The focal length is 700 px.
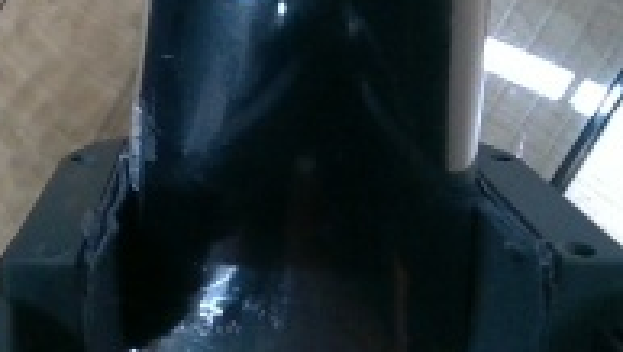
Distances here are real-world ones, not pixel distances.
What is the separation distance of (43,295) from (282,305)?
0.083 feet

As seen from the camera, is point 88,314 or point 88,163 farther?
point 88,163

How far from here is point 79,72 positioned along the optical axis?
0.238 meters

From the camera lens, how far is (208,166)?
3.03 inches

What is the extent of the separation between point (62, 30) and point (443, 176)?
177 mm

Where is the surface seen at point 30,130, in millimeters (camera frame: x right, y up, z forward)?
(-97, 16, 233)

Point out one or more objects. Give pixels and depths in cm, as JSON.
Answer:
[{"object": "black shrink-wrapped pack", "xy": [301, 88], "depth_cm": 7.5}]

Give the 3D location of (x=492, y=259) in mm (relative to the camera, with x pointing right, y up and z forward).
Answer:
(20, -9, 83)

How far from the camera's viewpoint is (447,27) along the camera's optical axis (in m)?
0.076

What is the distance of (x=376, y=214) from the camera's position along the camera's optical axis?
0.254 ft

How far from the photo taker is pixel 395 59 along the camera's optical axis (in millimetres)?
75

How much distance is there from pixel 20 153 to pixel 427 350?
7.61 inches

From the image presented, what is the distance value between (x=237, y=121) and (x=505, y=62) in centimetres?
16.5

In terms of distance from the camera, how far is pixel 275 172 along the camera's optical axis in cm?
7.6

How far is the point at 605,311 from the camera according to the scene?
0.075 metres

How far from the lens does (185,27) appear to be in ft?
0.247
